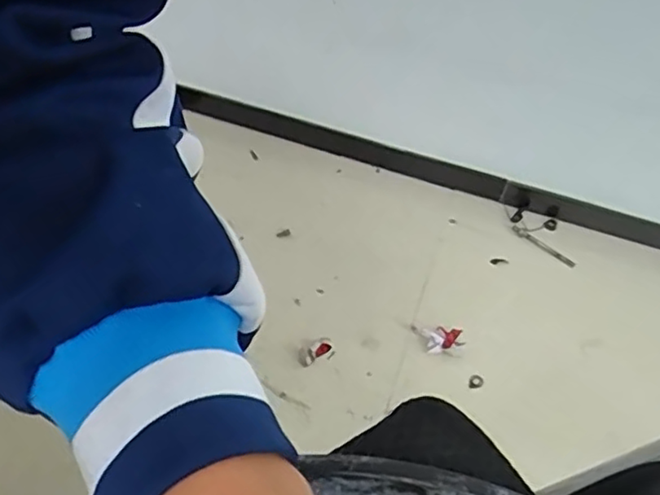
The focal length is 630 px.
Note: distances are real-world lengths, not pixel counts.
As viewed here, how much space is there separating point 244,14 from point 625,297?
79.4 cm

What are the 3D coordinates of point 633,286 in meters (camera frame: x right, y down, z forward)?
(0.494, 0.064, 1.022)

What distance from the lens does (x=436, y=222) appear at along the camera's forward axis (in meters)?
1.040

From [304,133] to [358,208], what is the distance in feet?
0.533

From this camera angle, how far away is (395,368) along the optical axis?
88.7cm

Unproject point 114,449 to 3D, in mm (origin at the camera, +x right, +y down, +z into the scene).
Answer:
(-63, 59, 183)

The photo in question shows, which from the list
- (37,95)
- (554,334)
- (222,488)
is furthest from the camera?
(554,334)

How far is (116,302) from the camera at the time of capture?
0.193m

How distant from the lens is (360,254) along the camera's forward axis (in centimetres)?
99.3

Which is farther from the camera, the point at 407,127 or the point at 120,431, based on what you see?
the point at 407,127

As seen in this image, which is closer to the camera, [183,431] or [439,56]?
[183,431]

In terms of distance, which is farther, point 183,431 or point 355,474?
point 355,474

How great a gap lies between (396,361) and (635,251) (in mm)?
472

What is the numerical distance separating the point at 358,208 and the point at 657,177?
18.21 inches

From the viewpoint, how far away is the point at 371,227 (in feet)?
3.390

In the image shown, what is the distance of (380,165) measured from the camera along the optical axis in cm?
109.1

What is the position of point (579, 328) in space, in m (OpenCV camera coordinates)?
(0.364, 0.118, 0.916)

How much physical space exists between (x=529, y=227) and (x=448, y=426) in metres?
0.774

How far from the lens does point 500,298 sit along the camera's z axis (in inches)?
37.12

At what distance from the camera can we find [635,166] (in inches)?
36.25

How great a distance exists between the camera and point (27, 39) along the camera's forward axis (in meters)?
0.223

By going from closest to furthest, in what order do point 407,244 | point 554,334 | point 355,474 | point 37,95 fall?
point 37,95, point 355,474, point 554,334, point 407,244

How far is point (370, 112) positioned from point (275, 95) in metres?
0.185
